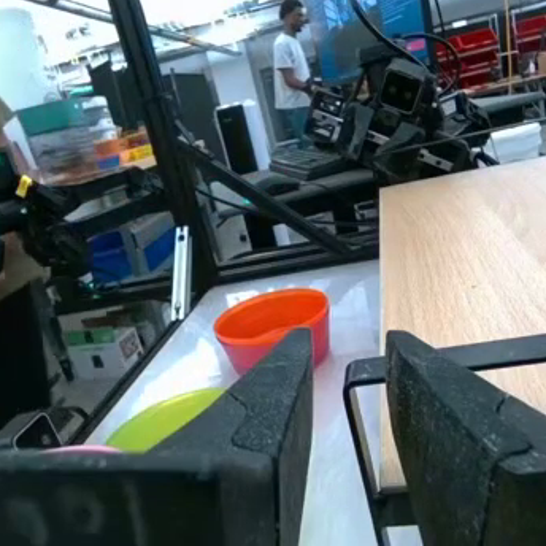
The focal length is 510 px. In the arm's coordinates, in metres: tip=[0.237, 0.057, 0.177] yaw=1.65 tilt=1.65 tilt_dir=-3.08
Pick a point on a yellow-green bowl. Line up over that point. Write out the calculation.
Yellow-green bowl: at (172, 413)
Going straight down, the gripper lands at: (386, 477)
Error right in the image ≈ -0.163 m
Error up in the image ≈ 0.264 m
Image right, in the arm's axes = (cos(yaw), sin(yaw)) = (cos(1.65), sin(1.65)) = (-0.079, 0.997)
Image up, in the arm's axes = (-sin(yaw), cos(yaw)) = (-0.997, -0.079)
Move = error right * image right + error up * image up = -0.163 * (-0.079, 0.997) + 0.264 * (-0.997, -0.079) = (-0.250, -0.183) m
New position = tip + move = (0.237, 0.057) + (-0.250, -0.183) = (-0.013, -0.126) m
Distance to move = sqrt((-0.250)^2 + (-0.183)^2) = 0.310 m
Lined up before the move (within 0.02 m)? 0.310 >= 0.02, so no
